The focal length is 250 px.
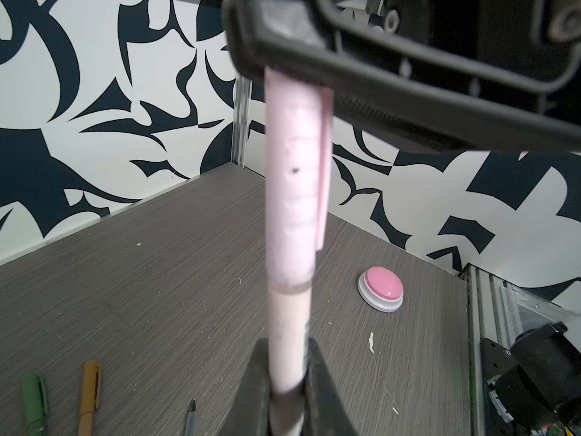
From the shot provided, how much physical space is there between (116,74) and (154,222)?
0.279 m

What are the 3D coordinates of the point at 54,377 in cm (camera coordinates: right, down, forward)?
(-28.9, 18.2, 30.6)

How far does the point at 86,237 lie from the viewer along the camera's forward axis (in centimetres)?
47.3

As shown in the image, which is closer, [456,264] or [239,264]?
[239,264]

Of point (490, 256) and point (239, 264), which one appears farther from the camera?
point (490, 256)

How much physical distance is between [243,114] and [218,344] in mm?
631

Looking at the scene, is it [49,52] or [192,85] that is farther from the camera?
[192,85]

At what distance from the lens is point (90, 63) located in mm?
424

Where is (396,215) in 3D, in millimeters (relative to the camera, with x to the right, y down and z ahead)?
(281, -7, 681)

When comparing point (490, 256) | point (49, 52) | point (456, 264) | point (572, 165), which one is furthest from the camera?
point (456, 264)

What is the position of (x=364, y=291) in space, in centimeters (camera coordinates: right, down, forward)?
(14.1, 13.2, 49.3)

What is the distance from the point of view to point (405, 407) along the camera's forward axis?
363mm

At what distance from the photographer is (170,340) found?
0.366 meters

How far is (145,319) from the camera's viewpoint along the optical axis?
38.0 cm

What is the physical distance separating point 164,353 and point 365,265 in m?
0.413

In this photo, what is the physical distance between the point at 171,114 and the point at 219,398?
564 millimetres

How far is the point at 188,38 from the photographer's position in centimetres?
55.6

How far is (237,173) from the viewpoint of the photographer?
30.26 inches

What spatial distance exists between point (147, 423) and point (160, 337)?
0.097 m

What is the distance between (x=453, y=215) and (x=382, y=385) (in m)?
0.417

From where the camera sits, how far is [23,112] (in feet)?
1.246

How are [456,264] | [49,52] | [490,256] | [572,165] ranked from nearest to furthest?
1. [49,52]
2. [572,165]
3. [490,256]
4. [456,264]

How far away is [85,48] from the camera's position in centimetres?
41.1
